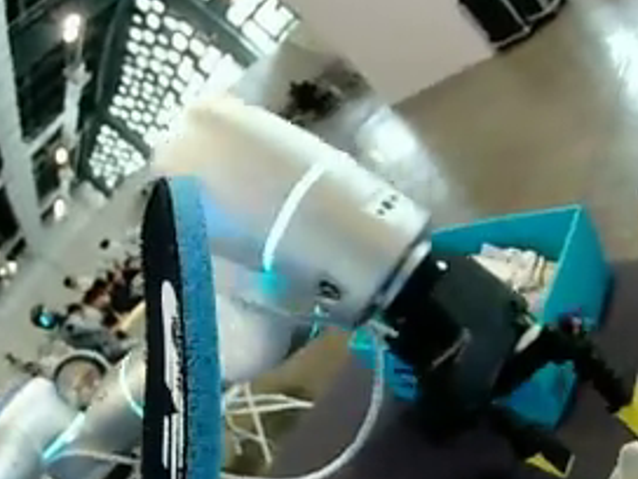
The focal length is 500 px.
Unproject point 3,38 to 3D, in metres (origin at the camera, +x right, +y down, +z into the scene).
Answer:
(-3.563, -2.803, 4.915)

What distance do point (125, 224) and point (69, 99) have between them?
237.9cm

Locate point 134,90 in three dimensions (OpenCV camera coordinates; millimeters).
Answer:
(-2906, -2677, 7782)

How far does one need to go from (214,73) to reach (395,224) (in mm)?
7902

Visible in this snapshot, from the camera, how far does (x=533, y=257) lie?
74.8 centimetres

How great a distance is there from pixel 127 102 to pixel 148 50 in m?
0.985

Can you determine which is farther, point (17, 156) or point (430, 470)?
point (17, 156)

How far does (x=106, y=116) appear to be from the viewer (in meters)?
7.536

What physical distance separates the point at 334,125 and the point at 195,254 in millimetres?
7635

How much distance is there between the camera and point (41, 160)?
23.098 ft

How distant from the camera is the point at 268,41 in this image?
7048mm

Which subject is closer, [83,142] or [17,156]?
[17,156]

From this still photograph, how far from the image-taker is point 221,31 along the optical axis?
7143 mm

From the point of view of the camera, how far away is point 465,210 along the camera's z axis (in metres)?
3.145

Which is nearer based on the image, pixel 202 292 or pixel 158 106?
pixel 202 292

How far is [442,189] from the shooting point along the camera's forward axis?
11.917 ft

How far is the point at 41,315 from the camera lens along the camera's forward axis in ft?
10.299
